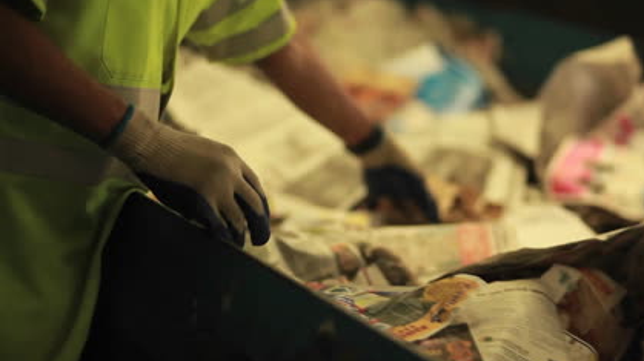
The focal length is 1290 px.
depth from camera for the blue rubber glove at x=194, y=177
(in feet)
Answer:
Approximately 4.4 feet.
